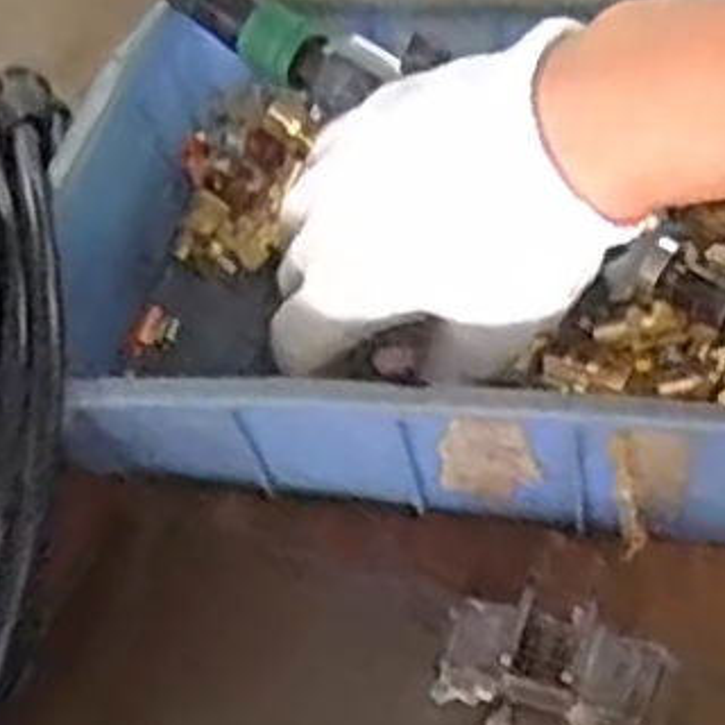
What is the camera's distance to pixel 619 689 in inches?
16.13

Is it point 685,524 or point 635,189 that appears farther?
point 685,524

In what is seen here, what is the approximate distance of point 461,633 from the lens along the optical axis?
16.99 inches

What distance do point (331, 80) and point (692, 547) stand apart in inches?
8.48

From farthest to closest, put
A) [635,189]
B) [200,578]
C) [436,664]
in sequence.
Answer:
[200,578] > [436,664] > [635,189]

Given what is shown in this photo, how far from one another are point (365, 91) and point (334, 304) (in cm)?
9.7

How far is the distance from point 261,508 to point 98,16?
33.5 cm

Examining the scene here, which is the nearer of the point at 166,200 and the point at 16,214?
the point at 16,214

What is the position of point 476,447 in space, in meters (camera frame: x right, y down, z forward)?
(0.037, 0.027, 0.440)

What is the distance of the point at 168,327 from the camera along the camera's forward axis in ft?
1.784

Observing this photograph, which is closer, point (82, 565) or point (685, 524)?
point (685, 524)

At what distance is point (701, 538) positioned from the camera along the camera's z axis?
0.448 meters

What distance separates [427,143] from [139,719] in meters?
0.206

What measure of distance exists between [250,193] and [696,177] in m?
0.246

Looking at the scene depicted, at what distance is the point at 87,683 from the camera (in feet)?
1.505

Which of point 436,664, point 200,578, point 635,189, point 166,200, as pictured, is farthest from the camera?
point 166,200

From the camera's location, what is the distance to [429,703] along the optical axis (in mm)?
421

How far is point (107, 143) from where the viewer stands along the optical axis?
1.791ft

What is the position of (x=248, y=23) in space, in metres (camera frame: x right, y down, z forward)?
(-0.045, -0.133, 0.526)

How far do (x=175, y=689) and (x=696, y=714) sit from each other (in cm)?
16.5

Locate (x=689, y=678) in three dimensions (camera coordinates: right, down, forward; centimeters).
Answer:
(9.8, 9.5, 40.8)

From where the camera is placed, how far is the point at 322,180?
0.472m

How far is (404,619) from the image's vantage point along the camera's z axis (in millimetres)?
443
